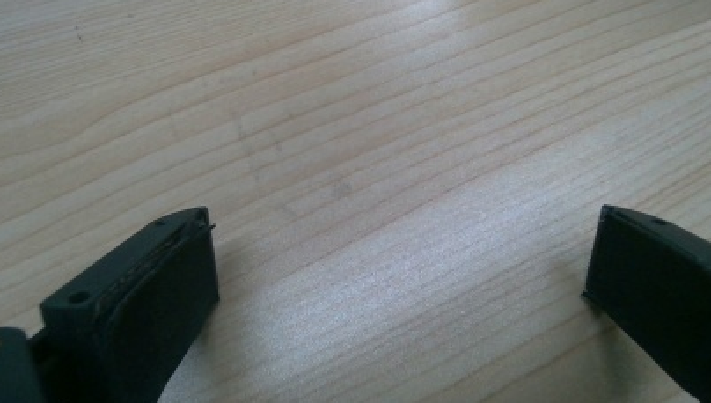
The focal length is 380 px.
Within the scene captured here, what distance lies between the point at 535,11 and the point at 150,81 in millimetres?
140

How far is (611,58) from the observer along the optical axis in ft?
0.423

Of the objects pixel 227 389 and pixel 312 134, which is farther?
pixel 312 134

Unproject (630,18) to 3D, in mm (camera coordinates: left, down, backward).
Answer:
(-101, -67, -137)

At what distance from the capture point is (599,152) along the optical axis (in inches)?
4.46

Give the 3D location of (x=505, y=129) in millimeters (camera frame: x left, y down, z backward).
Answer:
(-47, -22, -117)

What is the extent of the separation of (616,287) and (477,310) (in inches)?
1.20

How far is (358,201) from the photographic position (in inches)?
4.25

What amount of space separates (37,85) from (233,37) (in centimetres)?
6.7

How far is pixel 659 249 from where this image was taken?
6.7 cm

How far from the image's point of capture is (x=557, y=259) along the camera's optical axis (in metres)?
0.099

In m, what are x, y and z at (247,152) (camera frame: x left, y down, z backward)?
(0.033, -0.015, -0.116)

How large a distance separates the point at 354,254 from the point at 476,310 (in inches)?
1.33

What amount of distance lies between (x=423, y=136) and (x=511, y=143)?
1.05 inches

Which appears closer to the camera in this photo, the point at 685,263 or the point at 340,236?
the point at 685,263

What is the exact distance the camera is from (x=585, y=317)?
0.306 ft

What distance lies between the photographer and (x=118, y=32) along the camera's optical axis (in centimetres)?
13.9

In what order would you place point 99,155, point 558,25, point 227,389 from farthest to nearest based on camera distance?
1. point 558,25
2. point 99,155
3. point 227,389

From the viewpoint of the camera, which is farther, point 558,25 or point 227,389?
point 558,25

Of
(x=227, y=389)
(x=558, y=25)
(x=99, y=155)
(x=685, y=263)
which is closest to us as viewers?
(x=685, y=263)

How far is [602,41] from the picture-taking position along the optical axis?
133mm

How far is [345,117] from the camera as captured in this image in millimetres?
121
